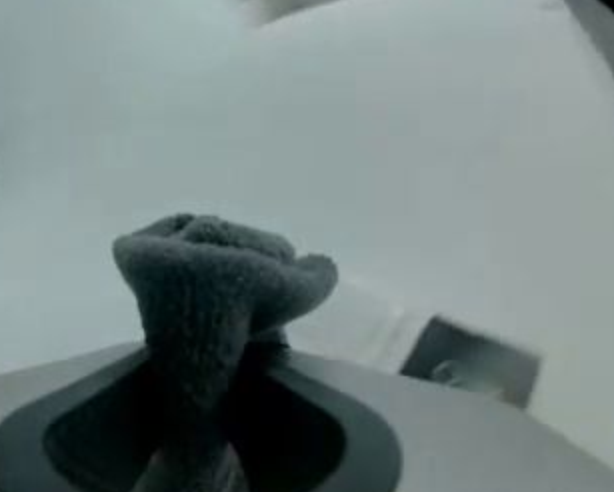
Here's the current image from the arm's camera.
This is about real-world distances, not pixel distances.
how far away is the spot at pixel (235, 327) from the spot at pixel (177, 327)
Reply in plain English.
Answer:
From the spot at pixel (177, 327) to the spot at pixel (235, 327) it is 0.017m.
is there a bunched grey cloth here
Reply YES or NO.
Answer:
YES
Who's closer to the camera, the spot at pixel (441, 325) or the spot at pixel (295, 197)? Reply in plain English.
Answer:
Comparing the spot at pixel (441, 325) with the spot at pixel (295, 197), the nearer to the camera is the spot at pixel (441, 325).
